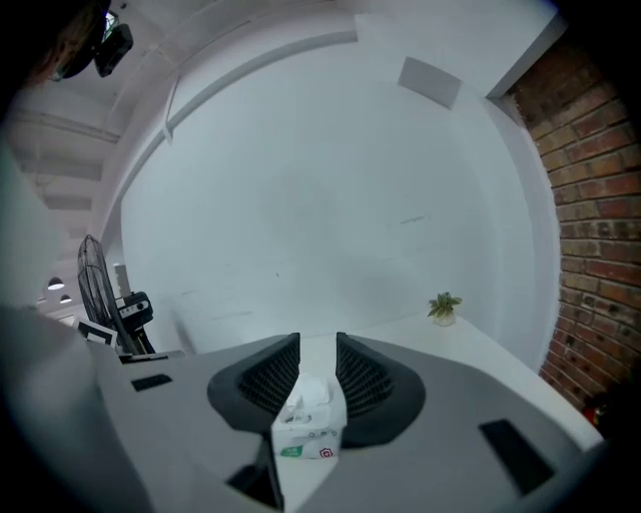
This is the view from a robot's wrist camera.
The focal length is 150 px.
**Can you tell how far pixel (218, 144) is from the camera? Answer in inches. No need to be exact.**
Roughly 20 in.

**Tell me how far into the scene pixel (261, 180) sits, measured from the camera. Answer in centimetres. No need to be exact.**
Estimated at 48 cm.

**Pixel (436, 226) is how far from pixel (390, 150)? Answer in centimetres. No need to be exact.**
Somewhere around 29 cm.

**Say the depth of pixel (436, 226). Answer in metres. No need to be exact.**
Approximately 0.40 m.

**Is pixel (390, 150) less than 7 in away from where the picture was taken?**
Nope

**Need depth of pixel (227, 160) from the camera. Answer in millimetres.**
Roughly 494 mm.

